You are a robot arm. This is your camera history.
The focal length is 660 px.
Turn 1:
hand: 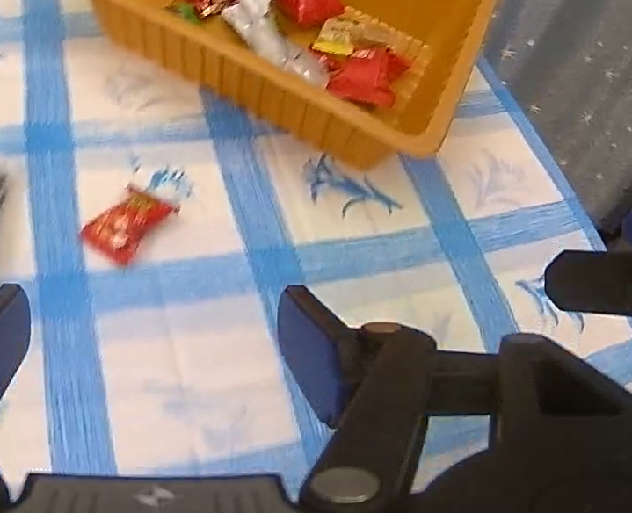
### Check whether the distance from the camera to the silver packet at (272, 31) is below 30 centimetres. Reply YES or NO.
NO

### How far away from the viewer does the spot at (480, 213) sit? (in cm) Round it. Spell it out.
Forty-three centimetres

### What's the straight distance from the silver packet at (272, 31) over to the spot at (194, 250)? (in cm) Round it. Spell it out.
Seventeen centimetres

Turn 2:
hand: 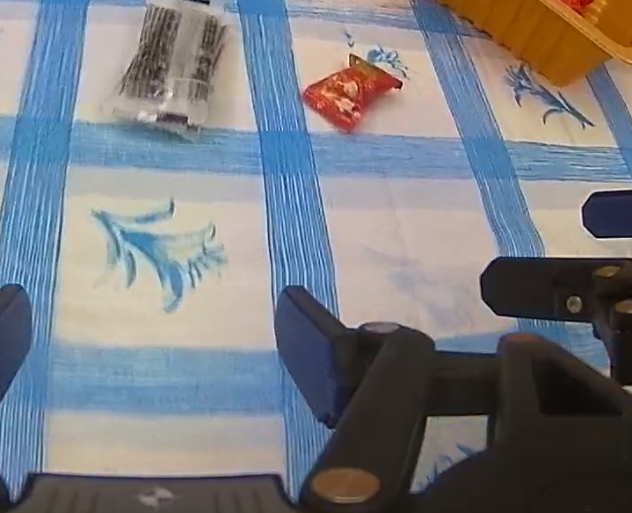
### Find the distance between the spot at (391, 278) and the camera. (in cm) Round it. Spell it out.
Thirty centimetres

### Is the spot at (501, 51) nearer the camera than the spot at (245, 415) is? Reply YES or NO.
NO

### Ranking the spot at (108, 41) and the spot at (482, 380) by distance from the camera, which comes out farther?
The spot at (108, 41)

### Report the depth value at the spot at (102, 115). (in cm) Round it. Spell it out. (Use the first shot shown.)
Forty centimetres

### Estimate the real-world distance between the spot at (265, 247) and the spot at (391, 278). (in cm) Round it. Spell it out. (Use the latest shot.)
Six centimetres

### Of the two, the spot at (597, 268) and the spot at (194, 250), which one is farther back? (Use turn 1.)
The spot at (194, 250)

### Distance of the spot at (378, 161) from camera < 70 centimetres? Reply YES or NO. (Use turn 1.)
YES

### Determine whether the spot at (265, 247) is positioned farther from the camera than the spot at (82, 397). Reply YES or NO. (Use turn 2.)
YES

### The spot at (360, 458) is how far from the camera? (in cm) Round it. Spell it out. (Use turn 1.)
Seven centimetres

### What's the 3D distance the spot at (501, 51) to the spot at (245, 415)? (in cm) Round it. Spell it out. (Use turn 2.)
Twenty-nine centimetres

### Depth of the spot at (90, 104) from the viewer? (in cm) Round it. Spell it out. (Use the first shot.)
Forty centimetres

